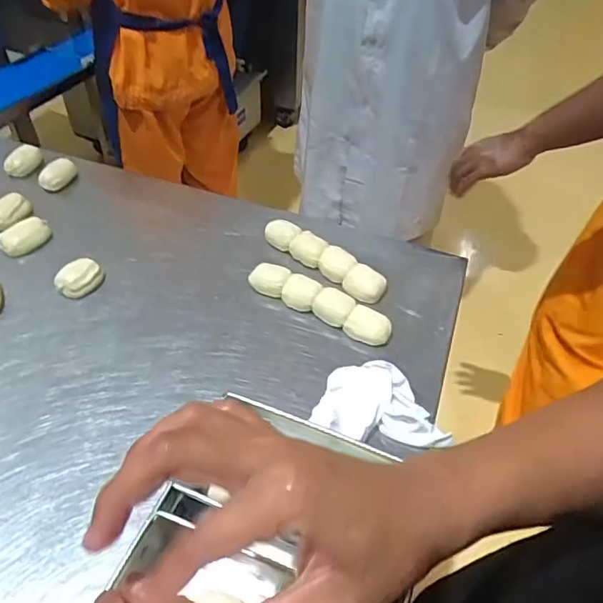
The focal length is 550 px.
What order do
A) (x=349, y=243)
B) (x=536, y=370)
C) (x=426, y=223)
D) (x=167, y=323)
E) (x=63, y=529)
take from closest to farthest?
(x=63, y=529), (x=167, y=323), (x=349, y=243), (x=536, y=370), (x=426, y=223)

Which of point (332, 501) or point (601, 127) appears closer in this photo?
point (332, 501)

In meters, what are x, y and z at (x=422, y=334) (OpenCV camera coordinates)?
(0.156, 0.042, 0.702)

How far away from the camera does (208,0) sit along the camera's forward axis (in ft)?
4.186

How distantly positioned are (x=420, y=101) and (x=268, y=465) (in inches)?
41.51

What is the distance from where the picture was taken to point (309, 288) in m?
0.710

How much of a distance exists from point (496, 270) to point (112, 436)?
177.4cm

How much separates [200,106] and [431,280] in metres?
0.879

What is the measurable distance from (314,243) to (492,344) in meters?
1.645

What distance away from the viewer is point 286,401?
62.6 centimetres

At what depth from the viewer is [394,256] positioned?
776mm

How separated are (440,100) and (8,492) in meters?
1.030

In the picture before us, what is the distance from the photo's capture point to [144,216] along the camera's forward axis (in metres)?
0.839

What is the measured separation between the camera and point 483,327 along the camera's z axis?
2177 millimetres

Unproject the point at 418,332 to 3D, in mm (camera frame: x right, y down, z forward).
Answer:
(150, 40, 703)

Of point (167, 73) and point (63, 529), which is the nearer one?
point (63, 529)

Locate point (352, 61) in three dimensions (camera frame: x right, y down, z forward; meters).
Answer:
(0.102, -0.478, 1.088)

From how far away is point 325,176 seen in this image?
129.1 cm

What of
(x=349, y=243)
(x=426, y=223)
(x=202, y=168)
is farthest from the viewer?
(x=202, y=168)

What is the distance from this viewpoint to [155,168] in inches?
58.05

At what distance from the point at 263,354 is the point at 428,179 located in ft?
2.481

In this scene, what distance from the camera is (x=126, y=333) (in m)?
0.688

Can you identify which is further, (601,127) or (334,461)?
(601,127)
